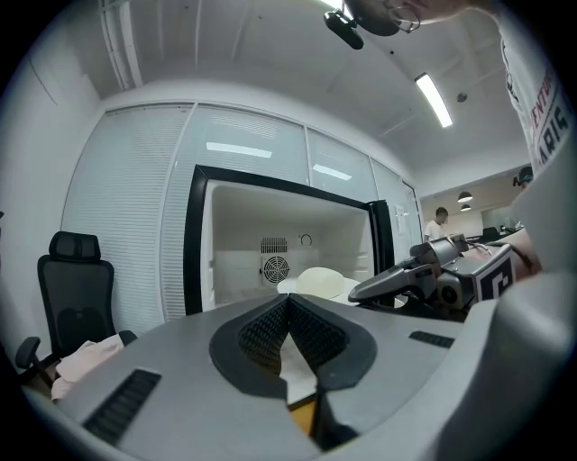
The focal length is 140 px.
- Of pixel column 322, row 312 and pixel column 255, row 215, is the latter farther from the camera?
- Yes.
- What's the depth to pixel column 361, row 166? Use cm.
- Seen from the camera, pixel column 361, row 166 lies at a depth of 151.0 cm.
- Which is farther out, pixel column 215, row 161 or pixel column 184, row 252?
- From the camera's viewpoint, the farther of pixel column 215, row 161 and pixel column 184, row 252 is pixel column 215, row 161.
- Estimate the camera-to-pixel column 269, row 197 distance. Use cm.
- The depth of pixel column 269, row 197 is 22.0 cm.
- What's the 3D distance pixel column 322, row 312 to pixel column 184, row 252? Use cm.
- The real-world distance between pixel column 322, row 312 and pixel column 184, row 252 is approximately 15.8 cm.
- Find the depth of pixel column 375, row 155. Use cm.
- Relative to the camera, pixel column 375, row 155 sits at a depth of 175.4 cm.
